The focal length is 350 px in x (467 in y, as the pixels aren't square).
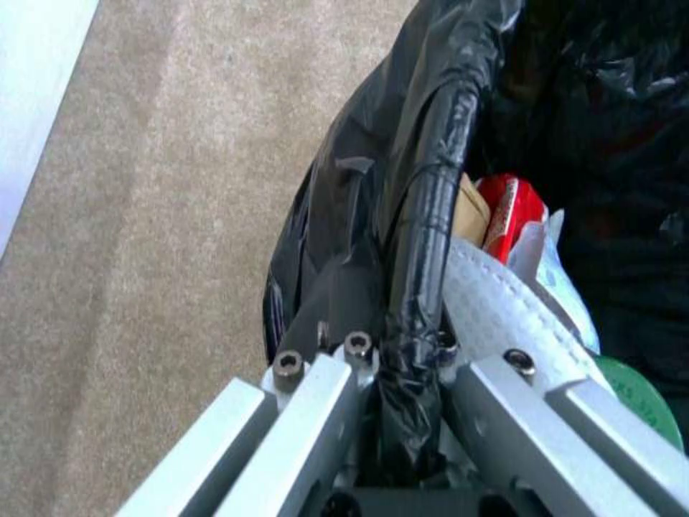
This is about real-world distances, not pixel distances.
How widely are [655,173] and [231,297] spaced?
15.93 inches

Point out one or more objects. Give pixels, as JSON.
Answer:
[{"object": "bag-wrapped lip", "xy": [424, 236]}]

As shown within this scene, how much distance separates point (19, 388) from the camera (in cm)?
35.9

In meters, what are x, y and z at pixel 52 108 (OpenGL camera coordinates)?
(-0.374, 0.143, -0.445)

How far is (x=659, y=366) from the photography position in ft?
0.677

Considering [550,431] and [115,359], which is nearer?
[550,431]

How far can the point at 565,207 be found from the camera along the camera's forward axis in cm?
23.4

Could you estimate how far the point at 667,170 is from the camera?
0.188 metres

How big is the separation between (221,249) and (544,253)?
37.9cm

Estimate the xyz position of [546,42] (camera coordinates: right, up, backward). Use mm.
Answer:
(109, 88, -189)

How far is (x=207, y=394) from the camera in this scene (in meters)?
0.396

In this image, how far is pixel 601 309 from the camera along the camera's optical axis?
0.229 meters

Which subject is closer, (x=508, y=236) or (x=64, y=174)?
(x=508, y=236)

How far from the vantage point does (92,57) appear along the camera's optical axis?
50.9 centimetres

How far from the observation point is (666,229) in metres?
0.200

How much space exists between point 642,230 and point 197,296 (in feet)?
1.391

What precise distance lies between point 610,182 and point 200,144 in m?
0.475

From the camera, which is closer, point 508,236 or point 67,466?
point 508,236
